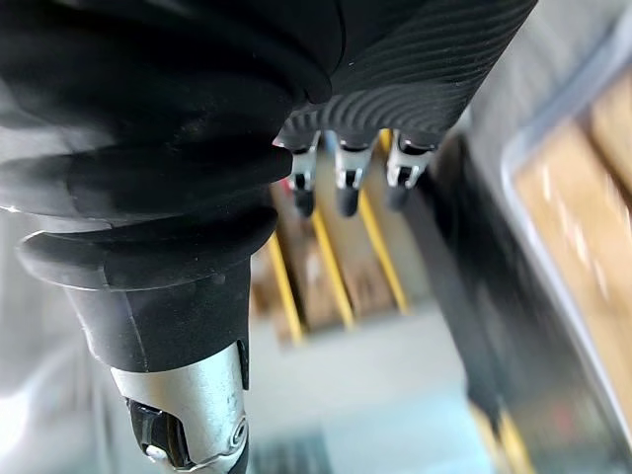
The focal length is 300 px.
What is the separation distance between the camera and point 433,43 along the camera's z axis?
0.197ft

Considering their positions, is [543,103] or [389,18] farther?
[543,103]

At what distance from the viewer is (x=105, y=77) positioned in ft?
0.121

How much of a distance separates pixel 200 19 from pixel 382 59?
0.039 meters

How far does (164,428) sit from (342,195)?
0.137 meters

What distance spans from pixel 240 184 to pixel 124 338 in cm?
4.9

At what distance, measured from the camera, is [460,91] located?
7.8 centimetres

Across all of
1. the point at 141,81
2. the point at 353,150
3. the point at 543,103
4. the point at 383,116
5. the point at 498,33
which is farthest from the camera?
the point at 543,103

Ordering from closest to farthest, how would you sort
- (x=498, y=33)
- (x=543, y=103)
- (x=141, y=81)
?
(x=141, y=81), (x=498, y=33), (x=543, y=103)

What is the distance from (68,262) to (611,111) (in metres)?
0.370

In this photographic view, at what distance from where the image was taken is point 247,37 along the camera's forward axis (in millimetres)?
43

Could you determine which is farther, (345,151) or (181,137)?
(345,151)

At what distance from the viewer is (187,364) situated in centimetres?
8.0

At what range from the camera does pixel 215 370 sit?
8.5 centimetres

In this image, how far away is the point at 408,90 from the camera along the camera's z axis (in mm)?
74

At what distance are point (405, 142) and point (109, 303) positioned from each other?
0.120 meters

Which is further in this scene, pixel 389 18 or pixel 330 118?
pixel 330 118

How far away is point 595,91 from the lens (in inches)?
9.77

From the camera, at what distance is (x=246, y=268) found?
82 millimetres

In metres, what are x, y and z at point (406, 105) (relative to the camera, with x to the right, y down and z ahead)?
(0.027, -0.039, 0.081)

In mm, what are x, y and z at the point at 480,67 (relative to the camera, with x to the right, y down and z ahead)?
(41, -43, 71)

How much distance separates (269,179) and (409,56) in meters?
0.039

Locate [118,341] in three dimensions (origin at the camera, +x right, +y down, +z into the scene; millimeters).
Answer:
(-47, 23, 73)
